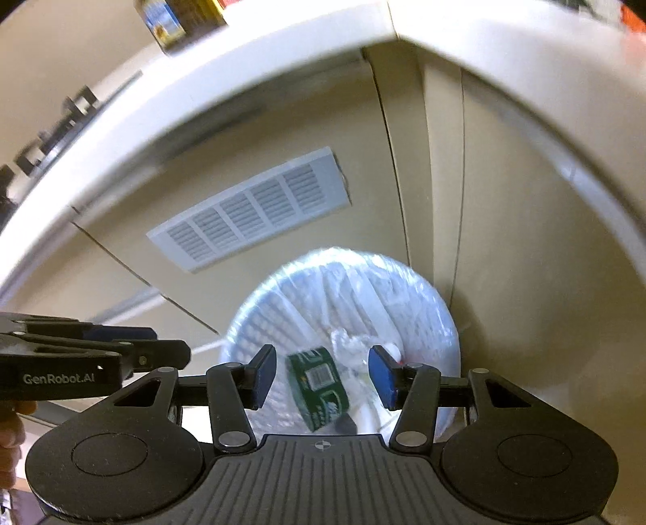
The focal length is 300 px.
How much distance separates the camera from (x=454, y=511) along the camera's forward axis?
3.5cm

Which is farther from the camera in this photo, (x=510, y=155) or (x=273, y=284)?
(x=273, y=284)

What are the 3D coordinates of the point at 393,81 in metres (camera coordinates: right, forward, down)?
(0.066, 0.226, -0.179)

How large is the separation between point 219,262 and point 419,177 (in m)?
0.27

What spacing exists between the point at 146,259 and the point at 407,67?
14.33 inches

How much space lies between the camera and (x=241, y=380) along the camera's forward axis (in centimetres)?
9.5

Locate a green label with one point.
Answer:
[319, 388]

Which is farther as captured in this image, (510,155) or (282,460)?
(510,155)

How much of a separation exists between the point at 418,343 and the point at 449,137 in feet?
0.71

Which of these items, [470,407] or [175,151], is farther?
[175,151]

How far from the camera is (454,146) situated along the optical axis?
0.754 ft

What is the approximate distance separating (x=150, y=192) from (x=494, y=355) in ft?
1.35

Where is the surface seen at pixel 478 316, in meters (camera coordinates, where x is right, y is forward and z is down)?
(0.188, 0.323, 0.044)

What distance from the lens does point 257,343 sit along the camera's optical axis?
0.35 meters

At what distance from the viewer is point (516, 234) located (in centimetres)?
18.2

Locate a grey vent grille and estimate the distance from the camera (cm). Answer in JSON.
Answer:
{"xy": [250, 210], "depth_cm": 32.0}

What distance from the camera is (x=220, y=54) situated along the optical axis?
164 millimetres

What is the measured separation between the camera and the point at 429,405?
70 mm

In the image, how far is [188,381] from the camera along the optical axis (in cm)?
8.4
